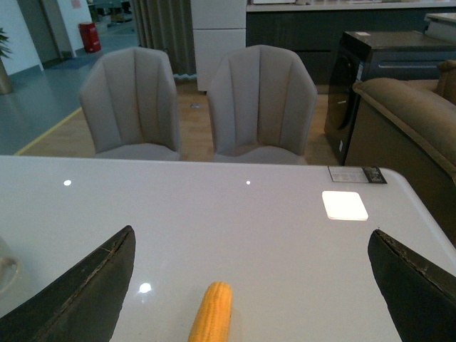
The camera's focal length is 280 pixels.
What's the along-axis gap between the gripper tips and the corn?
15.7 cm
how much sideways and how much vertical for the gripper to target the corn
left 3.1 cm, then down 27.7 cm
